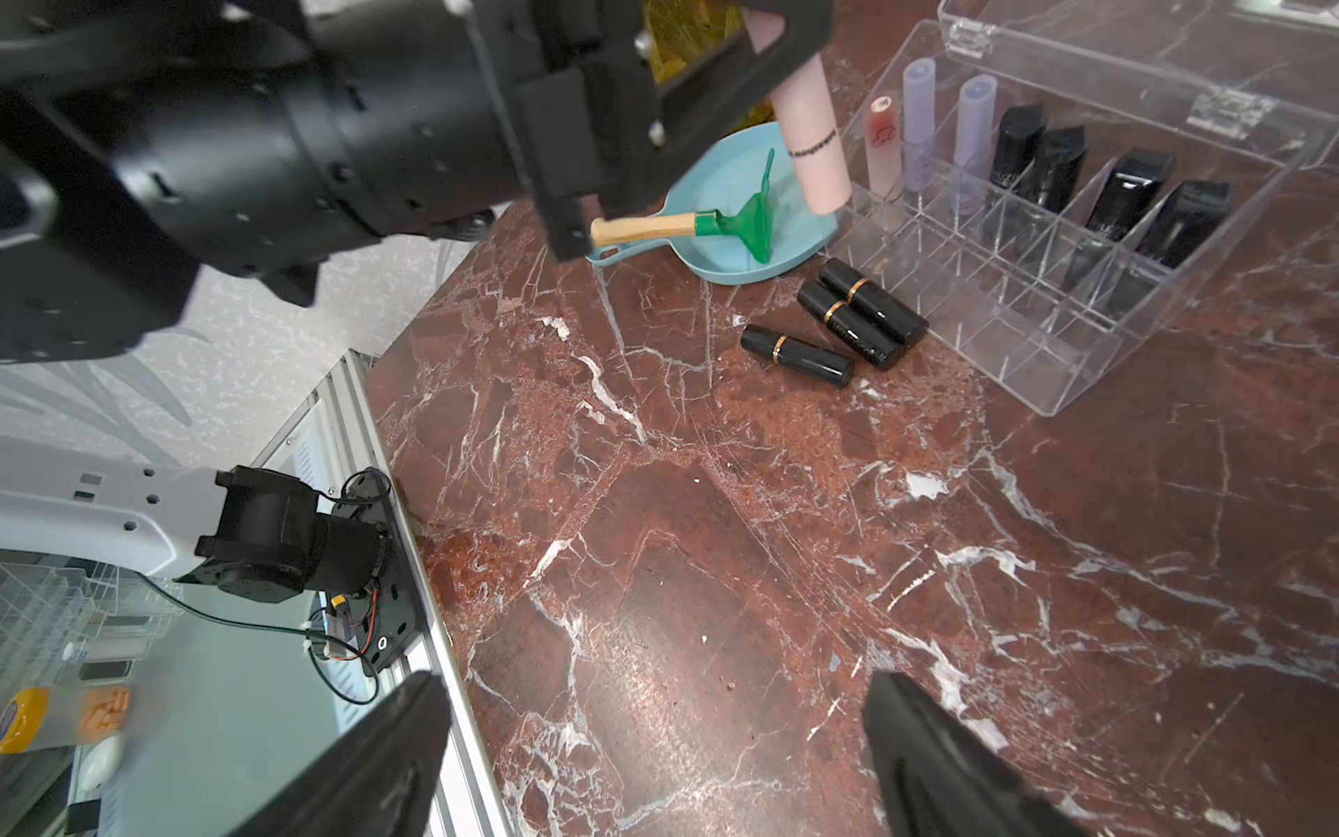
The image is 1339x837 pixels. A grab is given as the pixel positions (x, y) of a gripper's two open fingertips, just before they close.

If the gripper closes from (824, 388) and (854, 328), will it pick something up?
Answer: No

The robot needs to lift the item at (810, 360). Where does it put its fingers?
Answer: [[782, 386], [810, 336]]

